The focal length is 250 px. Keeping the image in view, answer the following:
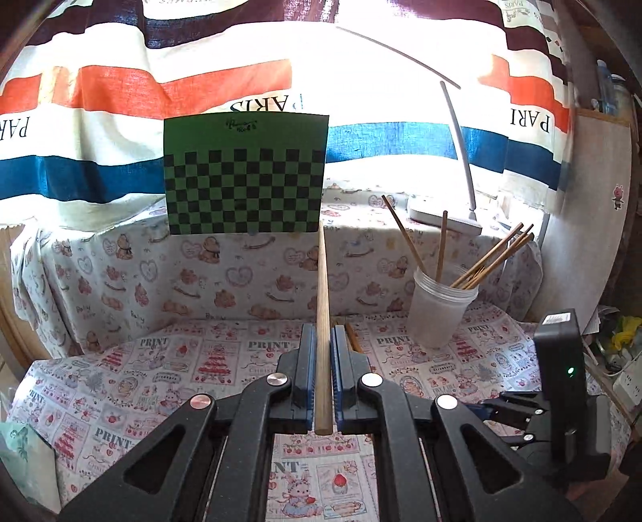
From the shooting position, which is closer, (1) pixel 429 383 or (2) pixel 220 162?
(2) pixel 220 162

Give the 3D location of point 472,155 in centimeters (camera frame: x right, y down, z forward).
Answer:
(25.1, -18.4, 31.7)

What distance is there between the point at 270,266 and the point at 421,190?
321 mm

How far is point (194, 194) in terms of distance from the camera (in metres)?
0.229

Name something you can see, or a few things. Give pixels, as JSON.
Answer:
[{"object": "chopstick", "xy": [322, 304]}]

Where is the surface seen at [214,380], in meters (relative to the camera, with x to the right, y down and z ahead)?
(-0.121, 0.128, 0.244)

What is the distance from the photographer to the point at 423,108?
0.332m

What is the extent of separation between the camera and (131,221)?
0.868ft

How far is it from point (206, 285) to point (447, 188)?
1.493 feet

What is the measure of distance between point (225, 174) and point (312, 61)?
0.889 feet

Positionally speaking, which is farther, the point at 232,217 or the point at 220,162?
the point at 232,217

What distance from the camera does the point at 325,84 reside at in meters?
0.325

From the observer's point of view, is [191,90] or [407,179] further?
[407,179]

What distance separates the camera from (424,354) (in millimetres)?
308

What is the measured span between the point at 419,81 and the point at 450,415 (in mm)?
455

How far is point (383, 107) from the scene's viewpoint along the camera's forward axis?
339 mm

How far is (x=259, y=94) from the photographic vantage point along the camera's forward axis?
308 millimetres

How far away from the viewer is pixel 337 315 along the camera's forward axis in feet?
1.233
